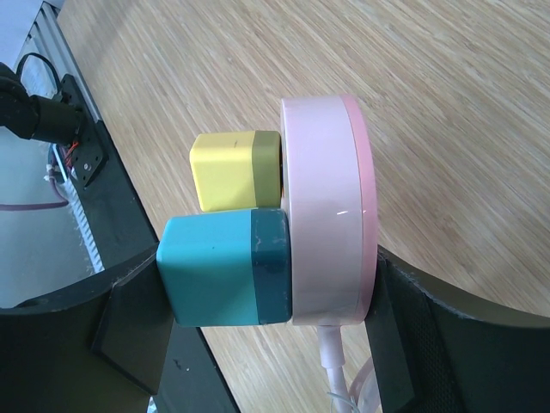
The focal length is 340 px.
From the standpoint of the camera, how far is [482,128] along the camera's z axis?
0.225 meters

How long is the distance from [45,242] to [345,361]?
532 mm

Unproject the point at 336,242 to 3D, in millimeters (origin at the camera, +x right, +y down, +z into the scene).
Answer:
(19, 11, 105)

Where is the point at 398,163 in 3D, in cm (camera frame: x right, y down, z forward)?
(9.2, -3.2, 25.4)

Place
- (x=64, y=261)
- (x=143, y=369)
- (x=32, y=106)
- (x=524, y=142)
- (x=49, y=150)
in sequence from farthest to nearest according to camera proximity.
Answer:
(x=49, y=150) → (x=64, y=261) → (x=32, y=106) → (x=524, y=142) → (x=143, y=369)

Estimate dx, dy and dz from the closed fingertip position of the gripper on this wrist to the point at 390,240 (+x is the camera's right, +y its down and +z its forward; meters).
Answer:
(0.089, 0.008, 0.104)

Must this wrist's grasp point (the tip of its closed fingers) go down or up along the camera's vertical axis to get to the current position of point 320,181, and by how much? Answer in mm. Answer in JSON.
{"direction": "up", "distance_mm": 26}

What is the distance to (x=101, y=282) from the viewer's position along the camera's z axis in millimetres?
91

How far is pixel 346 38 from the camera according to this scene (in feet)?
0.930

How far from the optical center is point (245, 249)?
0.360ft

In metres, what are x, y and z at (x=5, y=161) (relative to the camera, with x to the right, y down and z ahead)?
(-0.552, -0.091, 0.679)

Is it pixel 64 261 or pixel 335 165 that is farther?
pixel 64 261

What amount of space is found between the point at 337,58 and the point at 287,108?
19.4cm

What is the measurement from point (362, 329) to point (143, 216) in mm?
291

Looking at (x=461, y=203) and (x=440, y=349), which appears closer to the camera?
(x=440, y=349)

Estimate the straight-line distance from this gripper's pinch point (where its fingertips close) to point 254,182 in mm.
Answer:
34

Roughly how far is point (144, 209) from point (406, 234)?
1.043 feet

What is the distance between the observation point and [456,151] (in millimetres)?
232

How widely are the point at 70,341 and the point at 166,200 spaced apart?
34.3 centimetres

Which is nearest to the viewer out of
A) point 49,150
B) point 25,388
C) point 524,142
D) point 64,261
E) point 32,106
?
point 25,388

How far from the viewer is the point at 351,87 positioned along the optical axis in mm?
279

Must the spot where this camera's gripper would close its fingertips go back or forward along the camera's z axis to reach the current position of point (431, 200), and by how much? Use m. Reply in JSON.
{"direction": "forward", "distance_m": 0.090}

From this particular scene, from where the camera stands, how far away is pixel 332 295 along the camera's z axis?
0.371 ft

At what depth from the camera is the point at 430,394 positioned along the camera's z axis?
0.269 ft

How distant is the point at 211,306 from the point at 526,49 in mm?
247

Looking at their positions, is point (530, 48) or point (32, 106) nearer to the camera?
point (530, 48)

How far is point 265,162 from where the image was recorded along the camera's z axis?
0.160 metres
